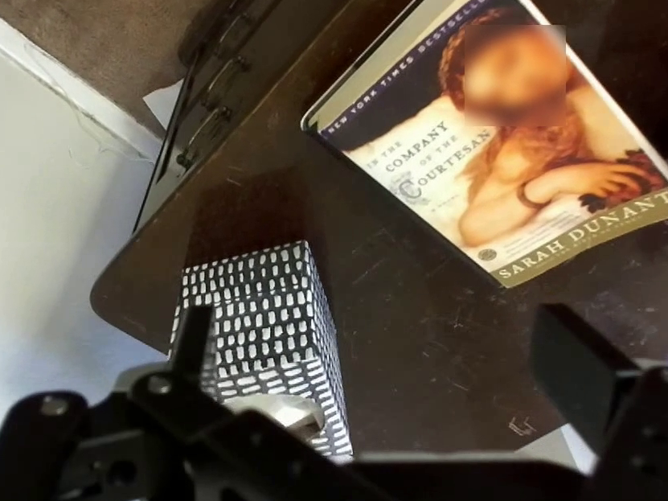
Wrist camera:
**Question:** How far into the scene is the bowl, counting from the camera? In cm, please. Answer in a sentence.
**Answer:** This image doesn't seem to have a bowl in it.

